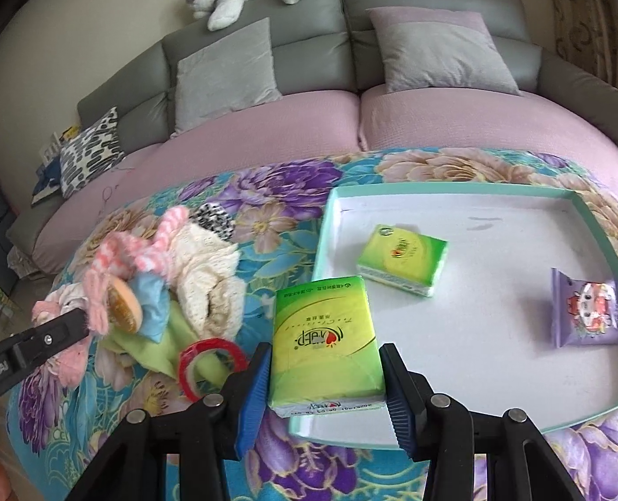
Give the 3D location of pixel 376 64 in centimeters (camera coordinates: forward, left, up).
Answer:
(74.5, -21.7, 64.4)

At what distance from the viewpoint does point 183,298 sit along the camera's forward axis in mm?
202

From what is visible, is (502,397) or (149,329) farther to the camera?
(149,329)

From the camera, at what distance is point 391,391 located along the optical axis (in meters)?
0.09

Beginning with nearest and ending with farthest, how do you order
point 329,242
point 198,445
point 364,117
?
point 198,445 < point 329,242 < point 364,117

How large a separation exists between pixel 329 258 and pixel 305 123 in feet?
1.38

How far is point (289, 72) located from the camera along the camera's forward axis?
79.1 centimetres

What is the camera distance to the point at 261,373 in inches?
3.70

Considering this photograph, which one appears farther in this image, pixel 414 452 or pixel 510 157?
pixel 510 157

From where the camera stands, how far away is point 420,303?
0.20 m

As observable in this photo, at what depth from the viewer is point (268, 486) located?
128 millimetres

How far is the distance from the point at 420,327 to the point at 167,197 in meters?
0.47

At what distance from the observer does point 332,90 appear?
2.730 ft

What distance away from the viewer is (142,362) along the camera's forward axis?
0.19m

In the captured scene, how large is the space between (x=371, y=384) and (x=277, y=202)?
28.1 cm

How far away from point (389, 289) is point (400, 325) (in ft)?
0.11

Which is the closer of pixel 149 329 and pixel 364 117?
pixel 149 329

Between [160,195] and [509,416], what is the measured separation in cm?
58.6

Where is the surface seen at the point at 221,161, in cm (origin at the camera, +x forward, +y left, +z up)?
(50.9, 17.8, 18.3)

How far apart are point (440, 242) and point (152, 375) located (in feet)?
0.95

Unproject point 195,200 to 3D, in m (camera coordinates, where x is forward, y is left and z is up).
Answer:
(0.408, 0.183, 0.083)

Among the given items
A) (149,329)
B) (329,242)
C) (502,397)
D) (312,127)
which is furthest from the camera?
(312,127)

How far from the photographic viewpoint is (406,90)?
61.9cm
